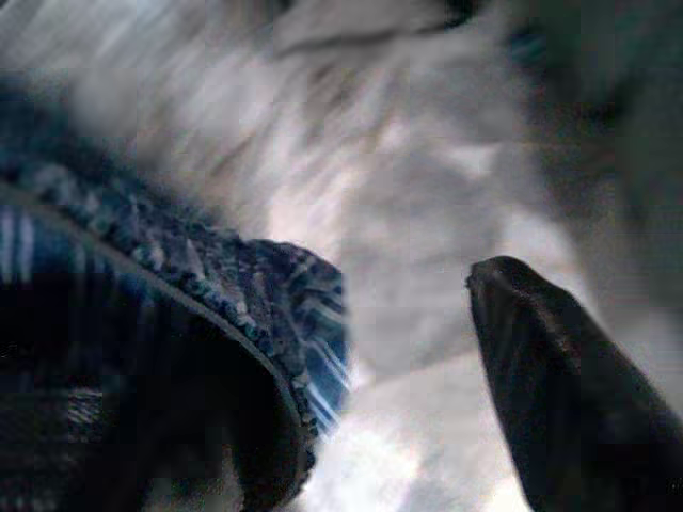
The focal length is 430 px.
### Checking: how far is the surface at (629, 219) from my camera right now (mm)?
776

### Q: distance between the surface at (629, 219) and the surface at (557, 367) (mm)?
870

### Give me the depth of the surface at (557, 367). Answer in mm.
61

